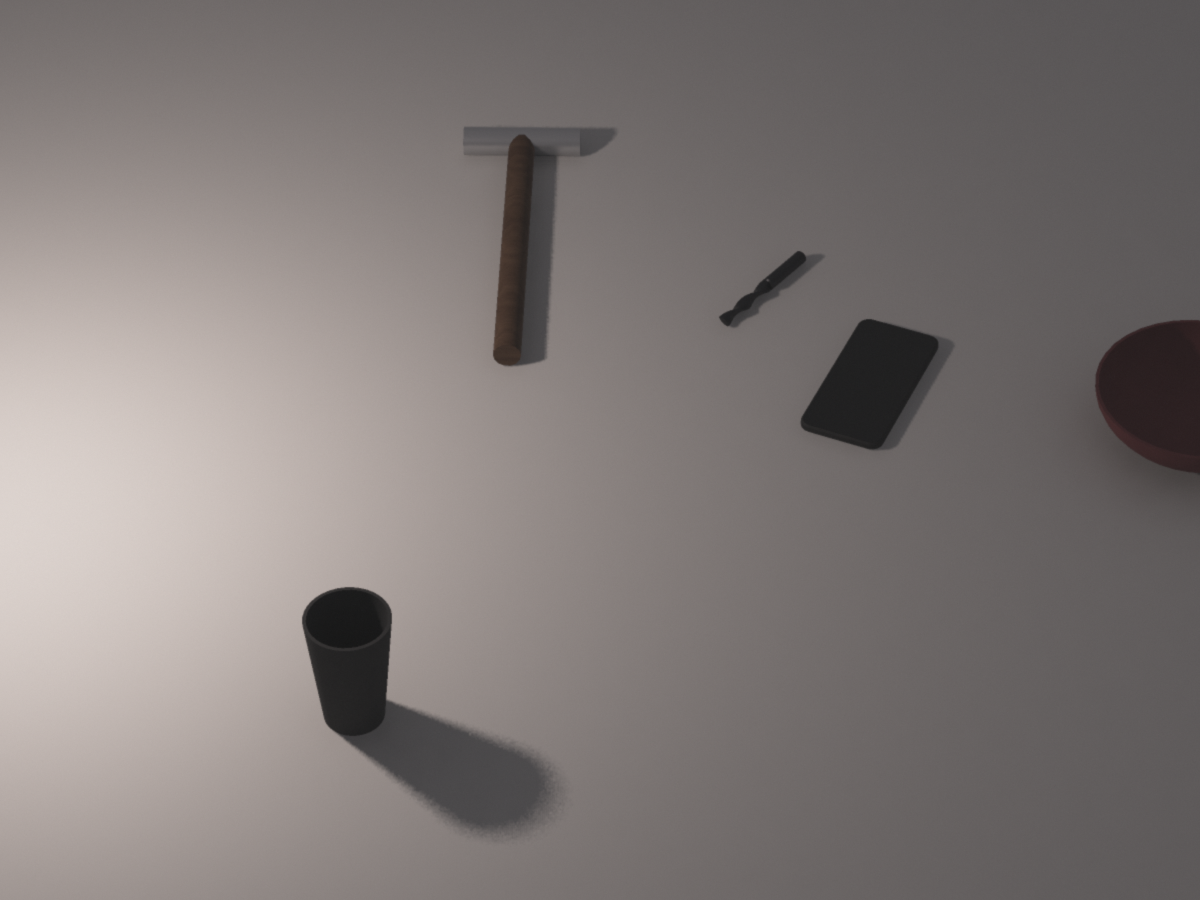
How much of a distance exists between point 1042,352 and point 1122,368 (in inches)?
3.44

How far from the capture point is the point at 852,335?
11.007ft

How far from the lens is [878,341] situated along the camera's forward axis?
3.348 m

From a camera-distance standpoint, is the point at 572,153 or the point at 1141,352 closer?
the point at 1141,352

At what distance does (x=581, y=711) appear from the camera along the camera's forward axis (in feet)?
9.939

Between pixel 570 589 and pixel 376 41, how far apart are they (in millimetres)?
793

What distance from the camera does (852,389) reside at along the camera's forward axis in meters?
3.301

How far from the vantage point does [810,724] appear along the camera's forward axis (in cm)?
301.6

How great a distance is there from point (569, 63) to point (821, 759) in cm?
94.7

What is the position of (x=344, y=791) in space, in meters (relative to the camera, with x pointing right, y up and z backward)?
(-0.202, -0.269, -2.968)

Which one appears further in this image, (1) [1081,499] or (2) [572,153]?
(2) [572,153]

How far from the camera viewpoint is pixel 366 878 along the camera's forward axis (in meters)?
2.901

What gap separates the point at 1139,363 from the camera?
3299 mm

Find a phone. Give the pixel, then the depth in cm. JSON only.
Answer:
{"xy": [869, 384], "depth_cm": 330.6}

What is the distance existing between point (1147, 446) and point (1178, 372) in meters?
0.147

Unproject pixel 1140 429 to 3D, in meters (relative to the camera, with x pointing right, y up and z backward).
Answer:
(0.469, 0.018, -3.264)

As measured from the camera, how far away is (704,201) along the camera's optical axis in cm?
351.0
